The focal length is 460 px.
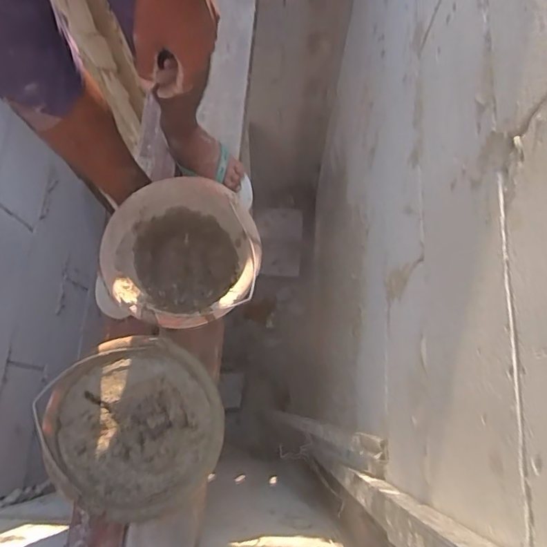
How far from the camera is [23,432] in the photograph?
3.934 ft

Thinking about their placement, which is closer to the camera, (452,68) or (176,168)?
(452,68)

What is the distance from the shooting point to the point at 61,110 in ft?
2.07

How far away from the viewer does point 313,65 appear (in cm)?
195.8

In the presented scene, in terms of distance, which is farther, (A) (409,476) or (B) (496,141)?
(A) (409,476)

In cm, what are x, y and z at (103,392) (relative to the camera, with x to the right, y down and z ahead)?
(-25.9, 18.2, 70.9)

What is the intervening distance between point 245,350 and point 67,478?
2068 millimetres

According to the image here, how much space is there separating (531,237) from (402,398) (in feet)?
1.14

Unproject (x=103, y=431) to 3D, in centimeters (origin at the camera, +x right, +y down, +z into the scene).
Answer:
(-25.3, 23.6, 69.3)

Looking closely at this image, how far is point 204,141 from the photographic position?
93.7cm

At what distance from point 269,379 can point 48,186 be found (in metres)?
1.61

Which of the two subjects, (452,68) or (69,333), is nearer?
(452,68)

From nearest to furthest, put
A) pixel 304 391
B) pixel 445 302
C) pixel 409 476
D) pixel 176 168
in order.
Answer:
1. pixel 445 302
2. pixel 409 476
3. pixel 176 168
4. pixel 304 391

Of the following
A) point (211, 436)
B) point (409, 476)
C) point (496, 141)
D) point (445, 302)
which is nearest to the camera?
point (496, 141)

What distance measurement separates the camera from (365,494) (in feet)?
2.09

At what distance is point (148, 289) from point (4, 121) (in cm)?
58.5

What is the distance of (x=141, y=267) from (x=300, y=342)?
178.9 centimetres

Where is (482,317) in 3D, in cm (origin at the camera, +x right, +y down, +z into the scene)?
(17.6, 3.7, 39.1)

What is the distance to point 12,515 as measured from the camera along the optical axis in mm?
1011

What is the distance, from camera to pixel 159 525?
796 millimetres

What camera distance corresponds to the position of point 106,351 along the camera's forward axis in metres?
0.71

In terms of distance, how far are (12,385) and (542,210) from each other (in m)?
1.24

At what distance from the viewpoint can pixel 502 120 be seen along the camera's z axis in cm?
37.5
